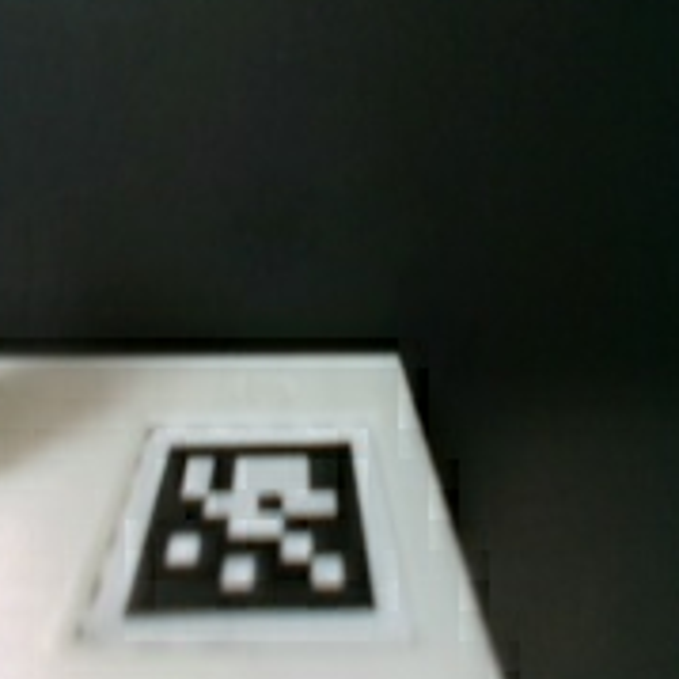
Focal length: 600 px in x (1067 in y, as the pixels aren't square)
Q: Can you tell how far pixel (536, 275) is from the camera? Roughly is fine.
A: 0.09 metres
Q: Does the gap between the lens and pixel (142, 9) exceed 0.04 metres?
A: yes
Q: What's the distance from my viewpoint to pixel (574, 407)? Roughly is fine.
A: 0.10 metres
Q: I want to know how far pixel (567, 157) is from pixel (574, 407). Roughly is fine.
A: 0.02 metres
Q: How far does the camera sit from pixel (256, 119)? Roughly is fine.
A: 0.09 metres
